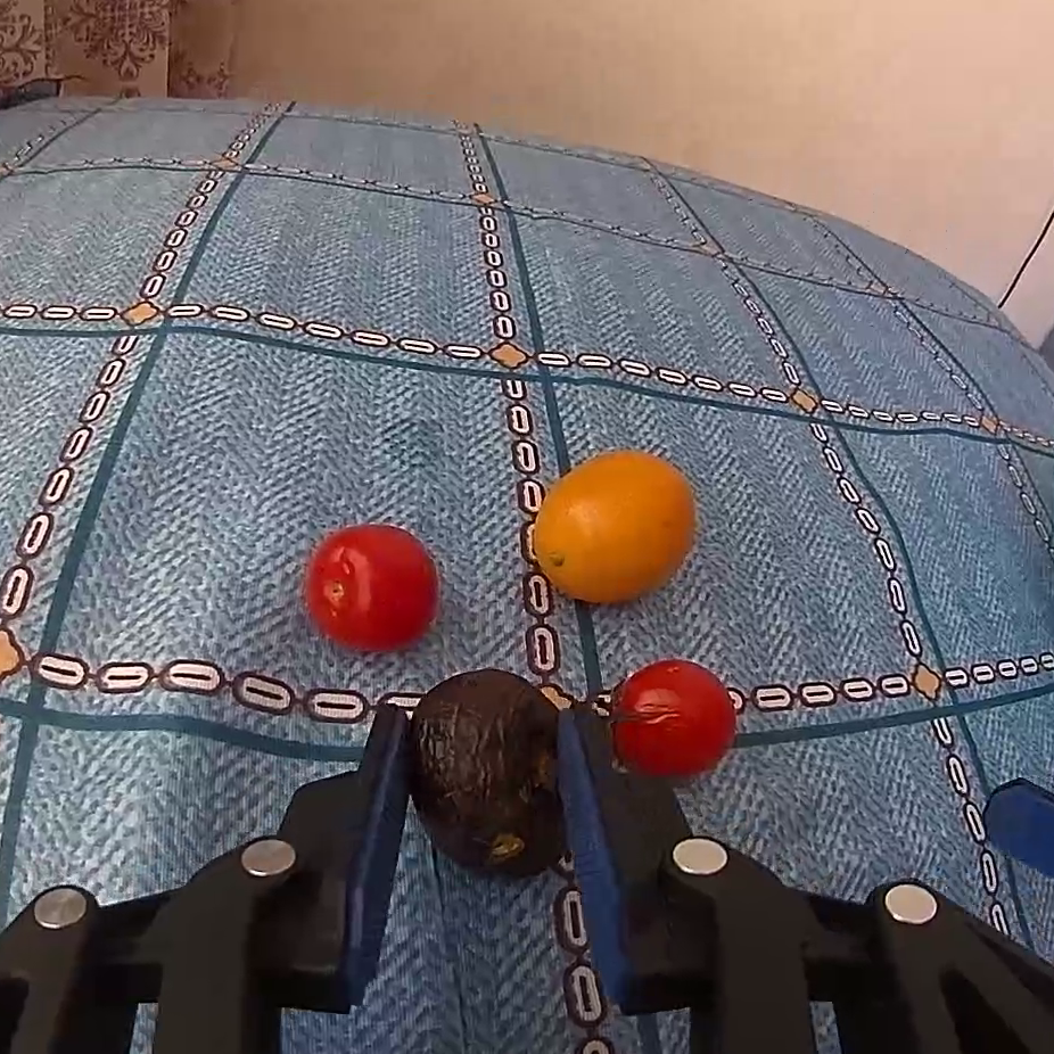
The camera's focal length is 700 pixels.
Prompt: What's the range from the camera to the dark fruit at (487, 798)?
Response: 115 millimeters.

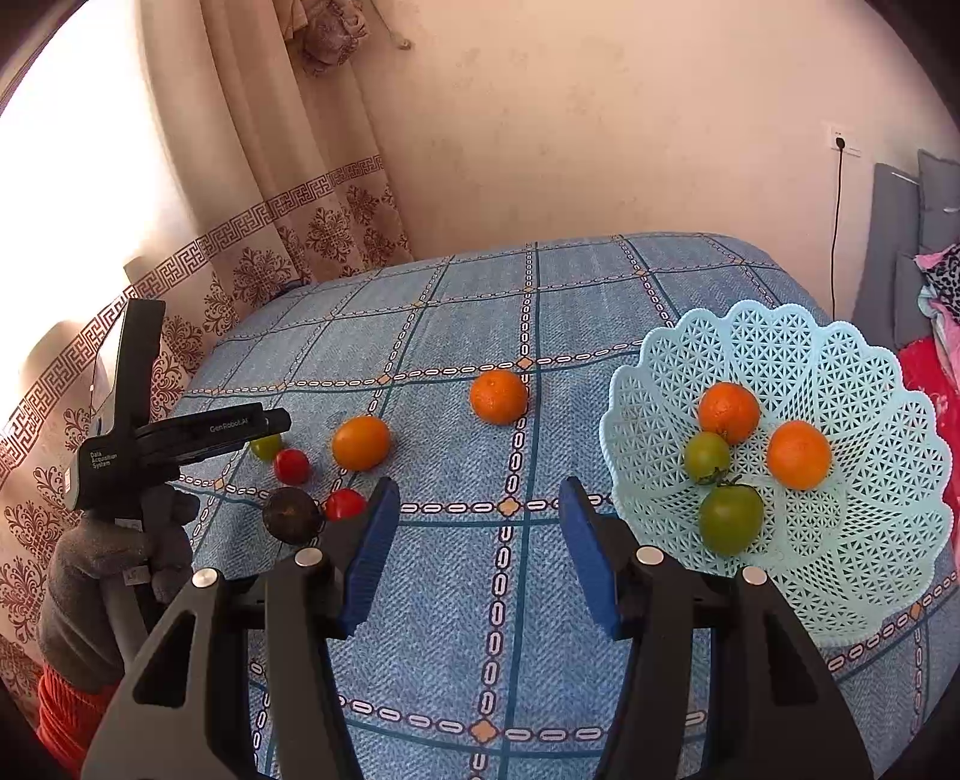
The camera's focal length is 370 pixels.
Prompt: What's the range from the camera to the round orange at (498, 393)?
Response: 241 millimeters.

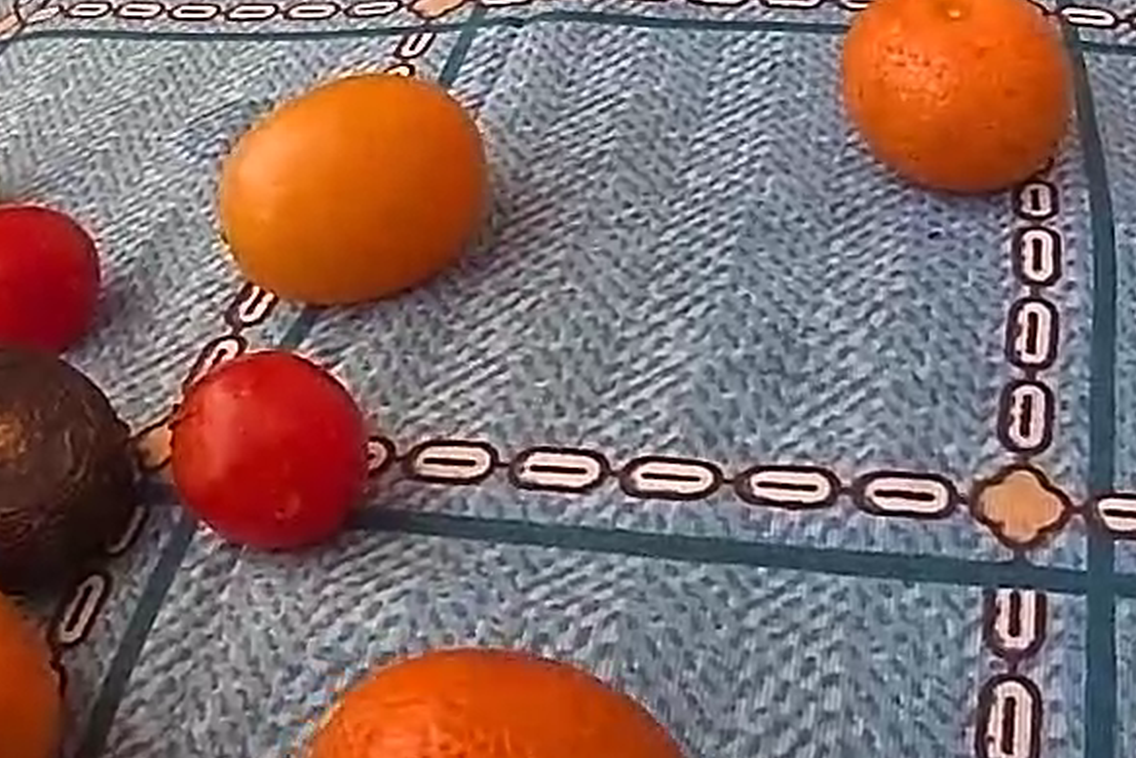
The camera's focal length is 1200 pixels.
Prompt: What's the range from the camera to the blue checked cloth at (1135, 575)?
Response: 137 millimeters.

